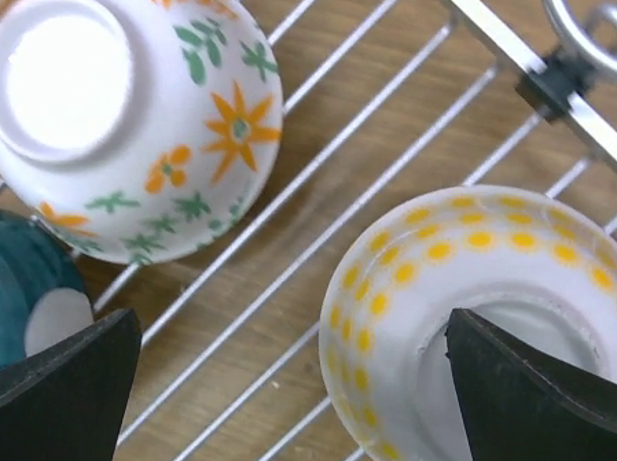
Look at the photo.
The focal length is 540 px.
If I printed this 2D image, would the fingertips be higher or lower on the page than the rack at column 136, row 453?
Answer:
The fingertips are higher in the 2D image.
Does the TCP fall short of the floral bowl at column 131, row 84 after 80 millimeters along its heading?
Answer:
no
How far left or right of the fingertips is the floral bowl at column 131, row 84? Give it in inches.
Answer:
To line the gripper up with the floral bowl at column 131, row 84, it needs to move 1.9 inches to the left.
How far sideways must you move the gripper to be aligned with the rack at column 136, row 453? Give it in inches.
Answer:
Relative to the jaws, the side-to-side position of the rack at column 136, row 453 is 3.3 inches to the left.
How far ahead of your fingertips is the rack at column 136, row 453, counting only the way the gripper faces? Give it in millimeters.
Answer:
In the pointing direction, the distance still to close between the jaws and the rack at column 136, row 453 is 18 millimeters.
